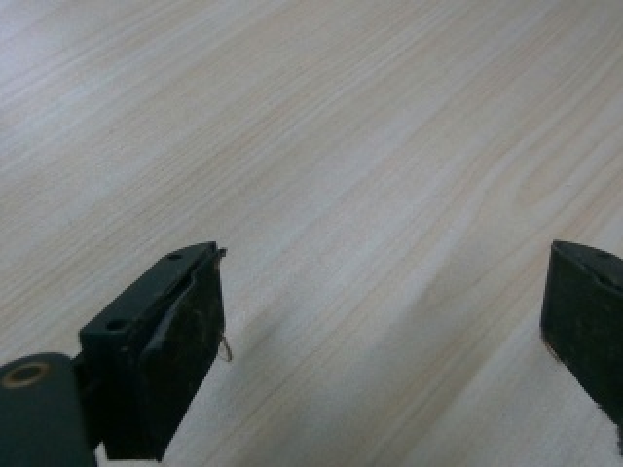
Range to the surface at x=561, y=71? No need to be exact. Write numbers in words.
Sixteen centimetres.
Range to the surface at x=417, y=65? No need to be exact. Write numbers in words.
Sixteen centimetres.
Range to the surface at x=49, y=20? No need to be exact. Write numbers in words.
Eighteen centimetres.
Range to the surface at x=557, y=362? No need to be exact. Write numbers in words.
Eleven centimetres.
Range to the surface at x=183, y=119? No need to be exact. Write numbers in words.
Fifteen centimetres.
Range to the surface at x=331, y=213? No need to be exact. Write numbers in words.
Fourteen centimetres.
